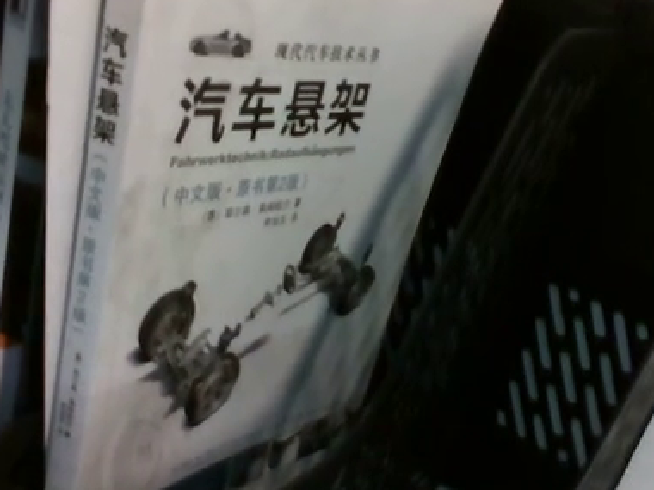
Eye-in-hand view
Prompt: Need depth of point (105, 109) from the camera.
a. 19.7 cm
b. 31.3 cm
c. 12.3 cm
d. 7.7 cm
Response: b

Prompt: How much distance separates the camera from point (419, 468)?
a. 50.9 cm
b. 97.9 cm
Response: a

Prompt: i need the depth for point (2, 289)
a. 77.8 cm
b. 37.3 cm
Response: b

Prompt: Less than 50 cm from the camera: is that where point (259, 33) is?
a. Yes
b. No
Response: a

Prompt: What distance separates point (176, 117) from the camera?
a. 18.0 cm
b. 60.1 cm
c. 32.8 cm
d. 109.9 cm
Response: c

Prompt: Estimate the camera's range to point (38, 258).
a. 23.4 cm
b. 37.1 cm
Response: b

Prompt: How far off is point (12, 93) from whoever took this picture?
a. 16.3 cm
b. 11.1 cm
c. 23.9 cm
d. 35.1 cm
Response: d

